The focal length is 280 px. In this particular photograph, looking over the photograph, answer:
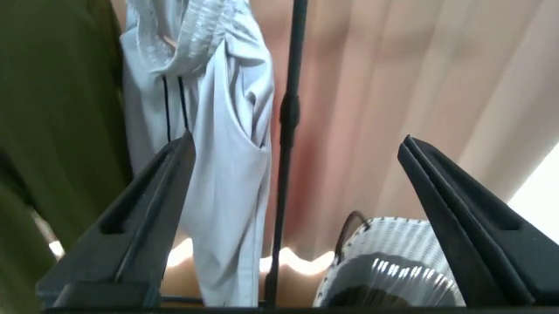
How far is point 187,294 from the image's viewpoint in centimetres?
93.5

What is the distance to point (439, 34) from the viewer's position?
0.638 metres

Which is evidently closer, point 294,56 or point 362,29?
point 294,56

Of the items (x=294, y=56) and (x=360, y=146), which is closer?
(x=294, y=56)

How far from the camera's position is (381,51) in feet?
2.153

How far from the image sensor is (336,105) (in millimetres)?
745

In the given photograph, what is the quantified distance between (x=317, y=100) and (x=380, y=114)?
18.0 cm

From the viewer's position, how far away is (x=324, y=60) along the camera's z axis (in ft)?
2.180

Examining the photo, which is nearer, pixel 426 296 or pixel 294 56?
pixel 294 56

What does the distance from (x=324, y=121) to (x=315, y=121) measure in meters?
0.024

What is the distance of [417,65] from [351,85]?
6.40 inches

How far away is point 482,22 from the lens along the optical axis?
62.4 centimetres

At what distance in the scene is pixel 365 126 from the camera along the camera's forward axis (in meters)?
0.788

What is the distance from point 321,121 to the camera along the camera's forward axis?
2.542 feet

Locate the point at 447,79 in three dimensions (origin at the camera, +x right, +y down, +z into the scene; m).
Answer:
(0.429, -0.190, 0.706)

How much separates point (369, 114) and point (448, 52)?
22.7 centimetres

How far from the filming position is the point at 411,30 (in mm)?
629

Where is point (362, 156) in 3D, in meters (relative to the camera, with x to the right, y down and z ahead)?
(0.258, 0.002, 0.859)

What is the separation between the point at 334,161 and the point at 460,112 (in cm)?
36.3

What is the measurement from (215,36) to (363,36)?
1.370 ft

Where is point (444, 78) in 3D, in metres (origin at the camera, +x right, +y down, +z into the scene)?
(0.418, -0.194, 0.703)
